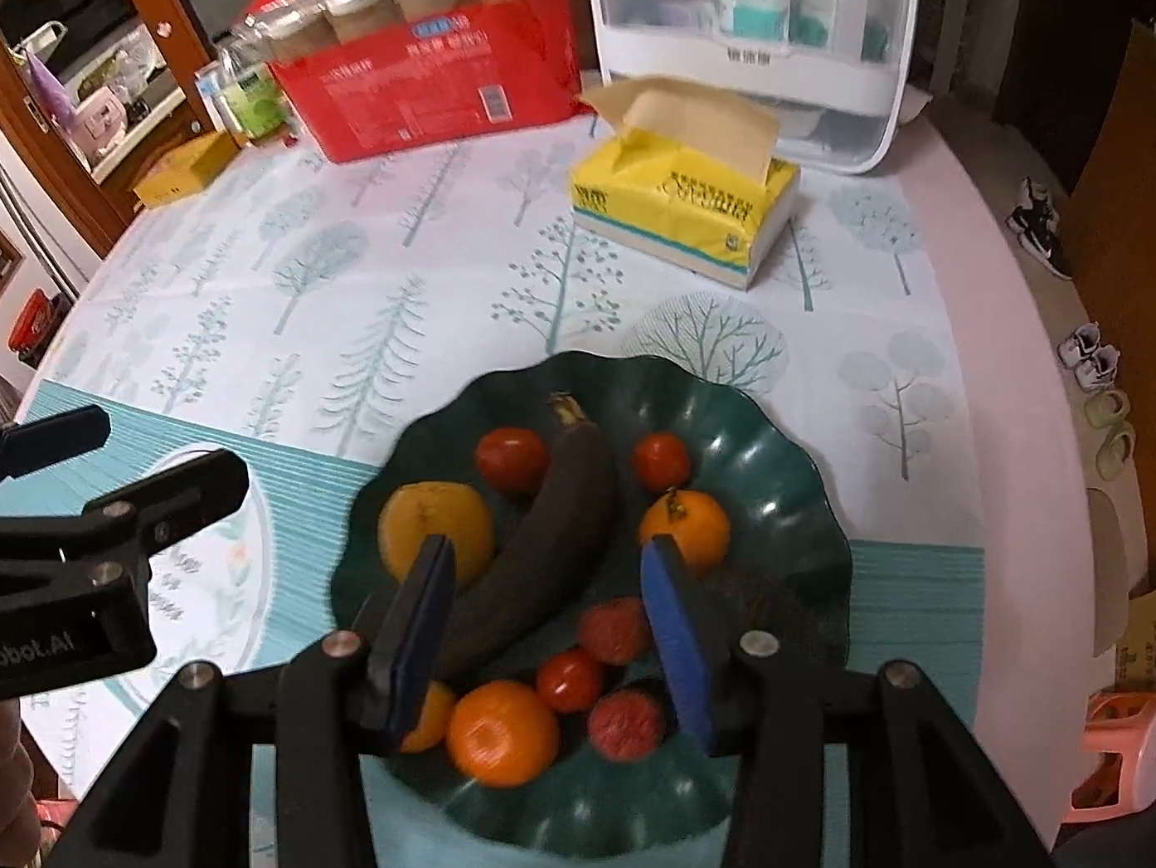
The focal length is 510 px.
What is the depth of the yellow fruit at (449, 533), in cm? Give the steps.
Real size ≈ 5.0 cm
Endpoints: (378, 527), (492, 538)
Size in the image = sqrt((492 - 378)^2 + (538 - 527)^2) = 115 px
Depth = focal length * real size / size in the image = 510 * 5.0 / 115 = 22.2 cm
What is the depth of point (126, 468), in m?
0.32
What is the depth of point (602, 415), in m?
0.26
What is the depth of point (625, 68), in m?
0.33
